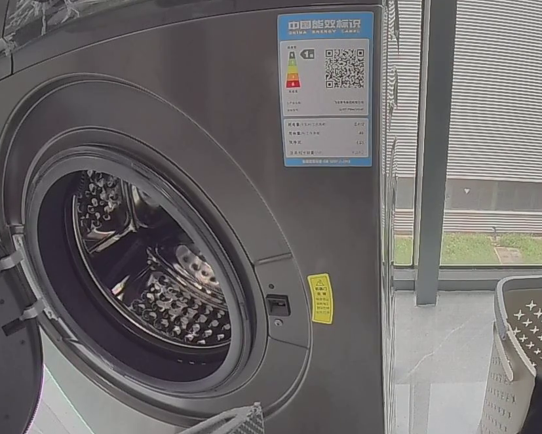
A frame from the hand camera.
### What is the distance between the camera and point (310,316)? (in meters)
0.313 m

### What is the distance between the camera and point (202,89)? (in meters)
0.266 m

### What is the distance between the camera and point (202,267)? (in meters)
0.670 m

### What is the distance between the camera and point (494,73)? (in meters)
0.759 m

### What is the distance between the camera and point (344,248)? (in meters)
0.273 m

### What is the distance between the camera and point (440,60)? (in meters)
0.704 m

